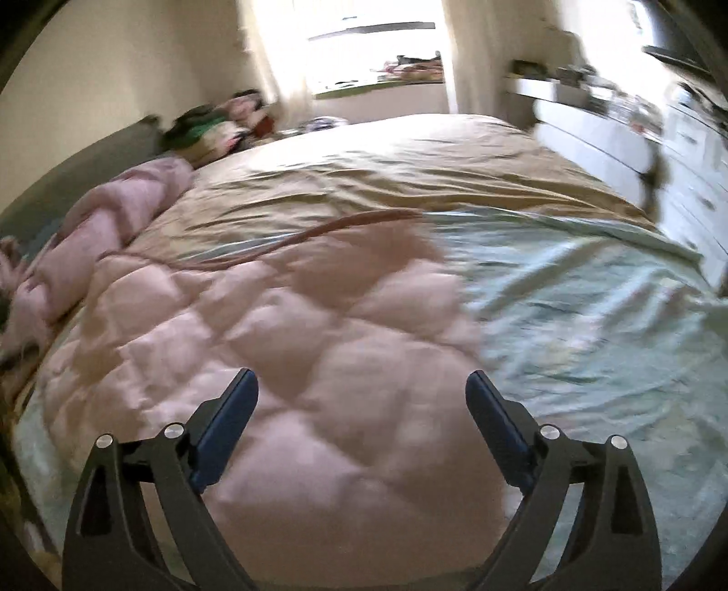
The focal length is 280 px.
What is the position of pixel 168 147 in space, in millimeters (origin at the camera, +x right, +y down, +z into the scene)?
(-1445, -1119, 1470)

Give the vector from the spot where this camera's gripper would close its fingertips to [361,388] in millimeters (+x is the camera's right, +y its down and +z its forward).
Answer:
(-2, 14, 23)

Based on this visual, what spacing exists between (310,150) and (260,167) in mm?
216

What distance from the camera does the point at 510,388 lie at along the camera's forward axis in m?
0.206

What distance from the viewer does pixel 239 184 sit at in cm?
87.0

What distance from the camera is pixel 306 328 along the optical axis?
0.624ft

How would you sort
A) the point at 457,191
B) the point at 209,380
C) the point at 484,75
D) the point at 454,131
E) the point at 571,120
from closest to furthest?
the point at 209,380 → the point at 457,191 → the point at 454,131 → the point at 571,120 → the point at 484,75

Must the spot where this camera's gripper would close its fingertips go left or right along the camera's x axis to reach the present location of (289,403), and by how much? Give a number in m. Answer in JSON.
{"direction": "left", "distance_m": 0.044}

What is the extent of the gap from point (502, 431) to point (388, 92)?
2765 millimetres

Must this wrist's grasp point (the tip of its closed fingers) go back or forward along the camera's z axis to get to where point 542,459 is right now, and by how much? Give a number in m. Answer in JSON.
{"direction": "back", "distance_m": 0.075}

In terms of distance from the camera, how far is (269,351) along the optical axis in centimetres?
18.0

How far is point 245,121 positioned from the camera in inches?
67.06

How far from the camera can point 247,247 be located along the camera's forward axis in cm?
47.4

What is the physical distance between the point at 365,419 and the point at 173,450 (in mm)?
102

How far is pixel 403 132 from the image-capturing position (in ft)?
3.126

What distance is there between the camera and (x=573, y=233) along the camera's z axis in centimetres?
32.5

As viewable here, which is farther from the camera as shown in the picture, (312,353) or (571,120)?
(571,120)

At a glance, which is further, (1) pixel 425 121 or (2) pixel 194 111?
(2) pixel 194 111

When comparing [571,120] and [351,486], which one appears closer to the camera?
[351,486]

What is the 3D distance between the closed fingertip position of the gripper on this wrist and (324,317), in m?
0.077

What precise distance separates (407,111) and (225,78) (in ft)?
6.118

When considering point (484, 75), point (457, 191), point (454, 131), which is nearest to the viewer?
point (457, 191)

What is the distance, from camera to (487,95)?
1812 mm

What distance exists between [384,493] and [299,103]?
8.730ft

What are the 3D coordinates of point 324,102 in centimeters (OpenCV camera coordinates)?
(-36.1, -183.8, 213.9)

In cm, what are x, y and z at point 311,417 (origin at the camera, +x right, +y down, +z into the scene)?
(-2.8, 6.6, 14.4)

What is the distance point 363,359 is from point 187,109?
9.933 ft
